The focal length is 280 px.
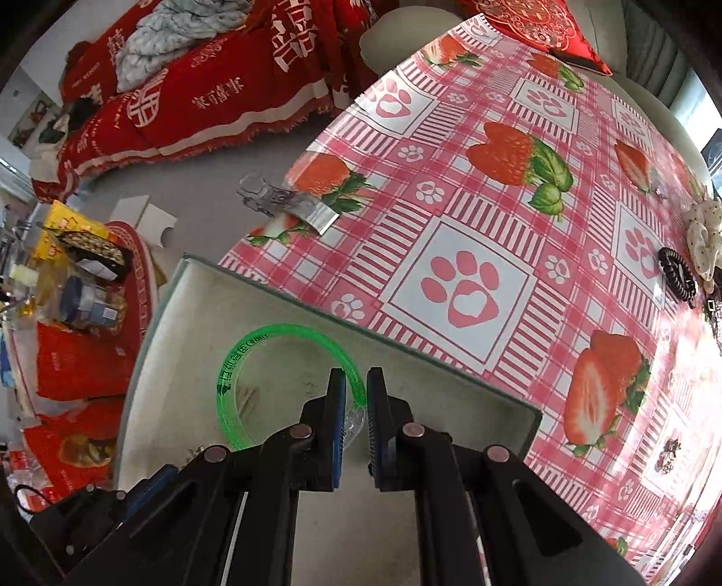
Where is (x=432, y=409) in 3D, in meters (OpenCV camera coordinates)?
(0.039, 0.051, 0.130)

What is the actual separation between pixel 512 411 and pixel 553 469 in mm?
65

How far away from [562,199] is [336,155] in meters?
0.172

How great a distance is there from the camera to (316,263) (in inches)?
6.68

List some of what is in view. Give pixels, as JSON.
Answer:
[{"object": "black coil hair tie", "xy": [675, 273]}, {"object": "bangle", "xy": [235, 374]}, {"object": "cream scrunchie", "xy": [704, 235]}, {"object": "clear clip", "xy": [289, 203]}]

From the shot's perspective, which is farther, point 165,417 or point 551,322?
point 165,417

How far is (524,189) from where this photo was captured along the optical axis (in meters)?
0.155

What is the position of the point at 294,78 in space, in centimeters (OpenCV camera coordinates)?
(-16.7, -64.6, 57.1)

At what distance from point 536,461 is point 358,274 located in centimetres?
15.7

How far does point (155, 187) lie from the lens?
1.004 m

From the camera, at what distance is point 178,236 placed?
90.2 centimetres

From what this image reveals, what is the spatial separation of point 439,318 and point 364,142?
0.143 meters

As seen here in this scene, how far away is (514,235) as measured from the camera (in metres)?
0.150

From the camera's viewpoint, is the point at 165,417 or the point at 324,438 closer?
the point at 324,438

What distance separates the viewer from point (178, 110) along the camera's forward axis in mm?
664

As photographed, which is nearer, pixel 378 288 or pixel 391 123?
pixel 378 288

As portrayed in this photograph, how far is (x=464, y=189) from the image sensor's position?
162mm

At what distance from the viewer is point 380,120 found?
0.615ft
